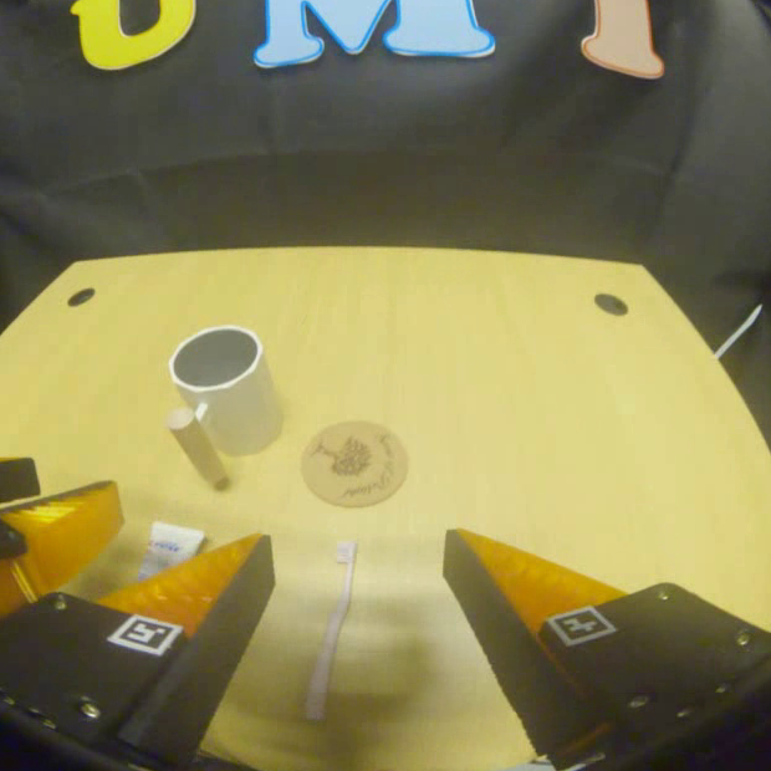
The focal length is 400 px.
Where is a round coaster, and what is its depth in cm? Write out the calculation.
Position in the image: (353, 458)
Edges: (301, 464), (407, 464)
Apparent size = 407 − 301 = 106 px
Real size ≈ 8.3 cm
Distance = focal length × real size / apparent size = 400 × 8.3 / 106 = 31.3 cm
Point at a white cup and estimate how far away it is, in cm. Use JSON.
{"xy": [215, 361], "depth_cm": 31.7}
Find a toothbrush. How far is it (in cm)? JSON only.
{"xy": [348, 545], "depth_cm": 25.1}
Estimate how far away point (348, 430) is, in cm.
32.7
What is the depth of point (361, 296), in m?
0.52
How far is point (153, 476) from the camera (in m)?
0.30
